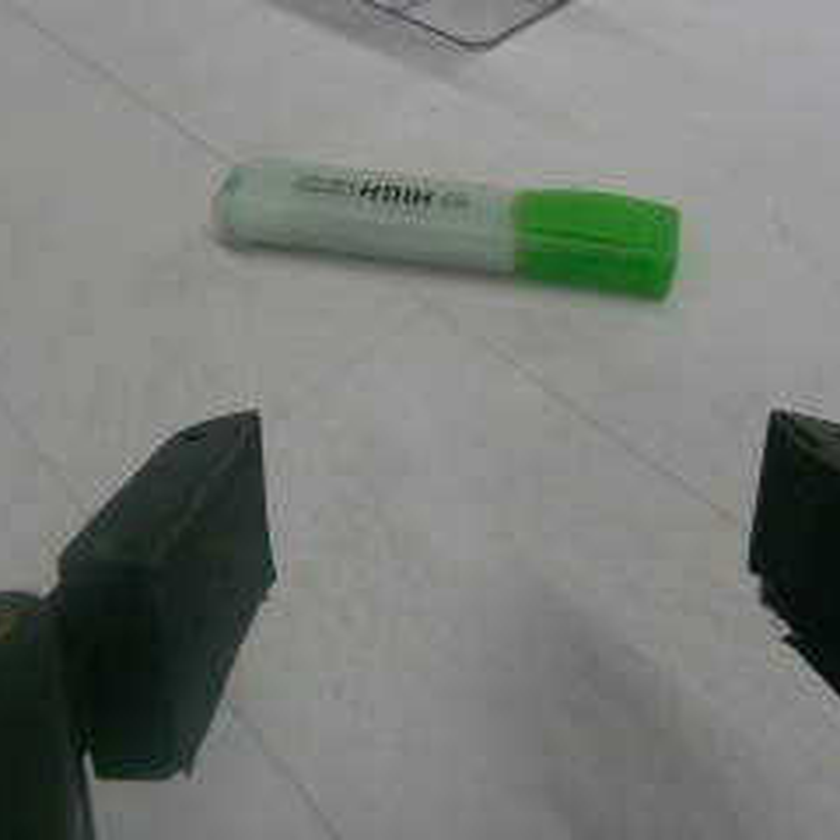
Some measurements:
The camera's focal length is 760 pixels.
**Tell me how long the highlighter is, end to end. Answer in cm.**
11.8 cm.

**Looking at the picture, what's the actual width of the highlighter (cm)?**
2.1 cm.

